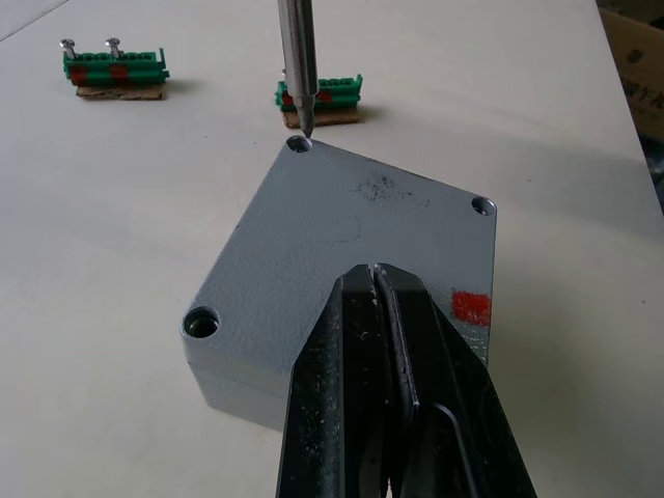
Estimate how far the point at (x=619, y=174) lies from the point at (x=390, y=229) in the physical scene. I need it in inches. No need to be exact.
8 in
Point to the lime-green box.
Lime-green box not found
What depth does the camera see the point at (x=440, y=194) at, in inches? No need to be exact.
5 in
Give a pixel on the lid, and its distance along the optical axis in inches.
(x=354, y=234), 5 in
